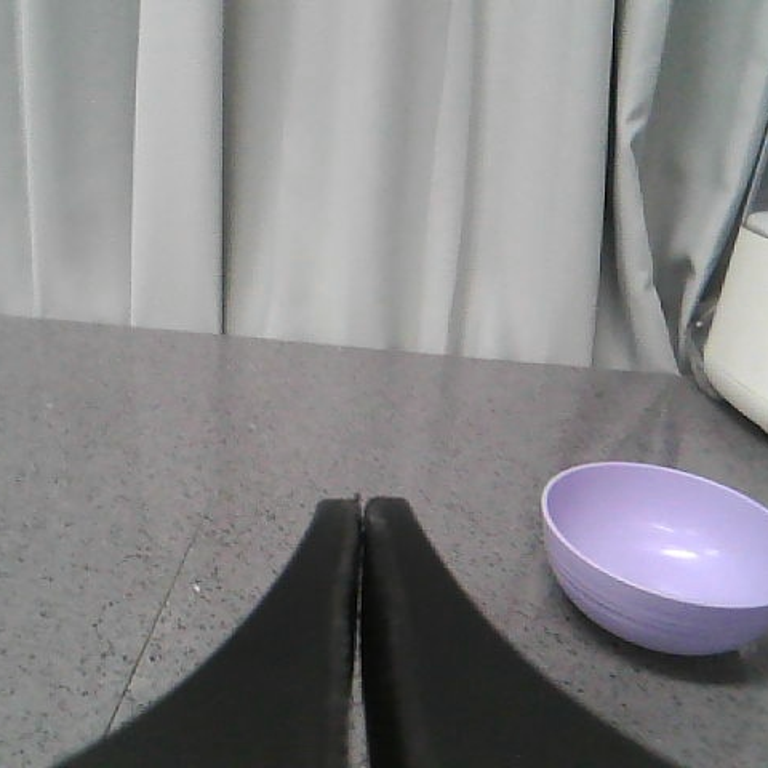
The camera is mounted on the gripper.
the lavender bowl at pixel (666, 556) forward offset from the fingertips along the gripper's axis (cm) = 29.3
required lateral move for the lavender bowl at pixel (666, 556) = right
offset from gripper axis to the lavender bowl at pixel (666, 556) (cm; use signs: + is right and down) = (18.1, 20.4)
